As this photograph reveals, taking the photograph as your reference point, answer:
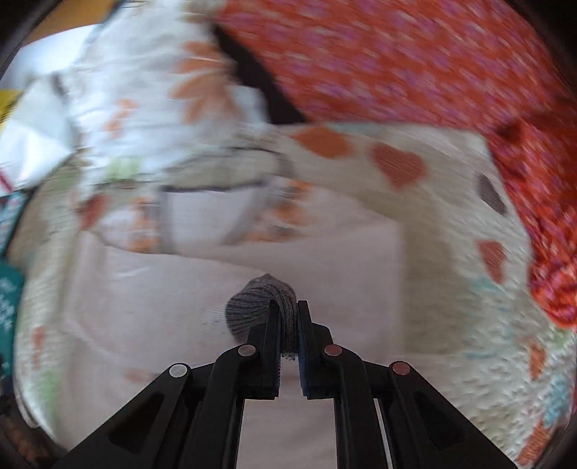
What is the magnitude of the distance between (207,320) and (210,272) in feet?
0.155

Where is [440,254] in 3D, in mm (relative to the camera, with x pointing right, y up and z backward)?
(164, -6, -192)

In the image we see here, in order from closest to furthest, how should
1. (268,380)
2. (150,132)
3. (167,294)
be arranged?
(268,380)
(167,294)
(150,132)

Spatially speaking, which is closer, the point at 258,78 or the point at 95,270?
the point at 95,270

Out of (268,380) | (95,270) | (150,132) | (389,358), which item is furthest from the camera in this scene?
(150,132)

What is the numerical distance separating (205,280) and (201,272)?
11 millimetres

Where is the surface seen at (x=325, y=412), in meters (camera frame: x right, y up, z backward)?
(0.031, -0.128, -0.136)

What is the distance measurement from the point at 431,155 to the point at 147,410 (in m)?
0.384

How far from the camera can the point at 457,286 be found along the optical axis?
0.175 m

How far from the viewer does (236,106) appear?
289 millimetres

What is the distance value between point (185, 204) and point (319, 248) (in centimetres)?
18.0

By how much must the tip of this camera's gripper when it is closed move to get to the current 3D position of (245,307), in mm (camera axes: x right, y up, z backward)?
(-26, 0, -3)

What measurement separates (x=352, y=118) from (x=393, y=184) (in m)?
0.186

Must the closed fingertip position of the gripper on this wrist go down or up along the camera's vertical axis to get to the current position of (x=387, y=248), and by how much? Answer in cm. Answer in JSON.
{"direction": "up", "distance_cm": 3.6}

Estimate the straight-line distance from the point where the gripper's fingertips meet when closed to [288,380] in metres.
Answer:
0.067

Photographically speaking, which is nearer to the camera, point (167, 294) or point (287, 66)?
point (167, 294)

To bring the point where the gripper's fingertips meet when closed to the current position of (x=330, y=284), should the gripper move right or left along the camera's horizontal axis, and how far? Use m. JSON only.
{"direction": "right", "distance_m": 0.037}

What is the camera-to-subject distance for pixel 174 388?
56mm

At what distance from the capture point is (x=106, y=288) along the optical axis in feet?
0.732

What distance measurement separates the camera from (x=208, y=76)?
0.756 ft

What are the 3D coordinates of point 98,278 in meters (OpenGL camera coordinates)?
(-0.265, -0.043, -0.230)

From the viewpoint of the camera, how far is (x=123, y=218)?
27.5 centimetres

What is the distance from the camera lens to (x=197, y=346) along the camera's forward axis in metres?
0.169

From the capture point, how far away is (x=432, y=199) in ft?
0.721

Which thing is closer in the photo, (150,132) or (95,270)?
(95,270)

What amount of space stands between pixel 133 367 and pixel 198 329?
0.309 ft

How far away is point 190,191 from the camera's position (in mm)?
274
